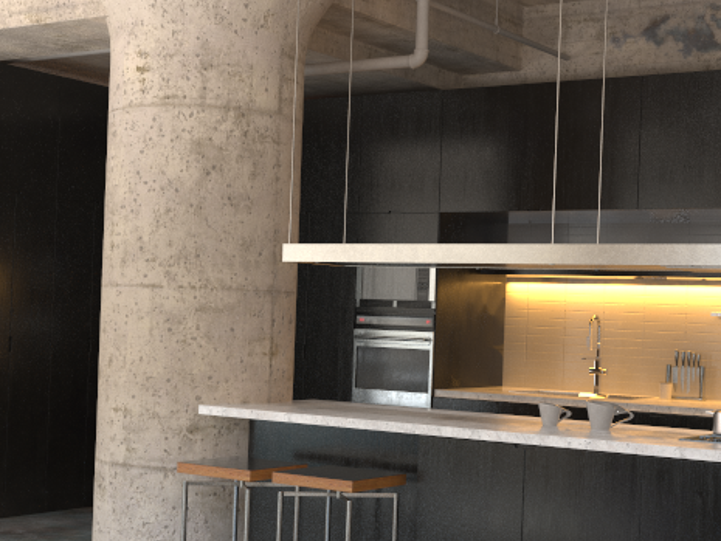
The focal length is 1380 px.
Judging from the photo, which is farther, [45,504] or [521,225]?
[521,225]

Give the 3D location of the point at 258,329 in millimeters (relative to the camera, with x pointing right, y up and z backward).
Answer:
(-544, -314, -7297)

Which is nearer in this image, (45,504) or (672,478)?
(672,478)

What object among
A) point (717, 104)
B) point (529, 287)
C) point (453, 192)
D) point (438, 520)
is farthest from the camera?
point (529, 287)

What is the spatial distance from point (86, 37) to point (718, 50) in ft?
14.1

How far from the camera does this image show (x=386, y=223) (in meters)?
9.72

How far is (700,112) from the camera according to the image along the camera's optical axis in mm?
8475

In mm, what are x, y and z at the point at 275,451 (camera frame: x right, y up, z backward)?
(-445, -947, -7151)

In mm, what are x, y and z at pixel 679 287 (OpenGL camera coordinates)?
(2217, -120, -9542)

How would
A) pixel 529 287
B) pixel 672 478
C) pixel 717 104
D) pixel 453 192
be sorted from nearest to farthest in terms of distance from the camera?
pixel 672 478 → pixel 717 104 → pixel 453 192 → pixel 529 287

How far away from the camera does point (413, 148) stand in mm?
9627

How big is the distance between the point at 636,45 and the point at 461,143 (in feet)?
5.01

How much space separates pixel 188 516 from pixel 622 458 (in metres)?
2.49

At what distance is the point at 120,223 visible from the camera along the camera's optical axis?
7350 mm

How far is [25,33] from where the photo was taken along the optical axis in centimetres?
810

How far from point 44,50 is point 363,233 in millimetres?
2584

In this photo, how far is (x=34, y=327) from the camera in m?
9.36

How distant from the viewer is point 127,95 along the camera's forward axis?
7.35 meters

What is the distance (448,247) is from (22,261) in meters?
3.87

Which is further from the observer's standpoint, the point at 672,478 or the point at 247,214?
the point at 247,214

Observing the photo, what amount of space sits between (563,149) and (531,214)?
0.60 meters

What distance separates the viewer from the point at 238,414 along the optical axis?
6.87 m

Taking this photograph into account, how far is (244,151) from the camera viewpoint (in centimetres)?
726
